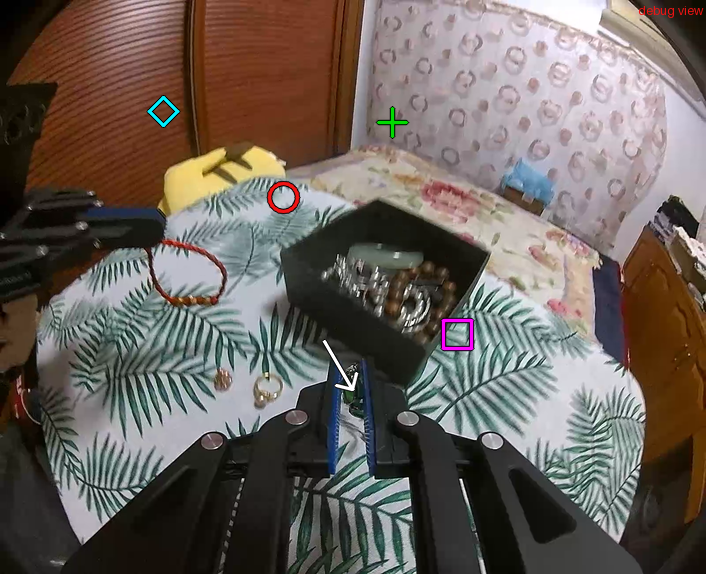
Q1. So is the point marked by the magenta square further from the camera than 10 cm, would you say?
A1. Yep

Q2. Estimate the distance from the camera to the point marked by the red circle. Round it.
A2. It's 37 cm away.

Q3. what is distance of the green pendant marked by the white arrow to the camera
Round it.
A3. 11 cm.

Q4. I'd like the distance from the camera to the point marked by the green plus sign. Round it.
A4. Approximately 185 cm.

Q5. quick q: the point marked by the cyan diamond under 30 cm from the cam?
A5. Nope

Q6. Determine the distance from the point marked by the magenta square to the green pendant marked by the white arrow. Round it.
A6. My estimate is 14 cm.

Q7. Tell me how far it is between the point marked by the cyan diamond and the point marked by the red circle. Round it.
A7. My estimate is 67 cm.

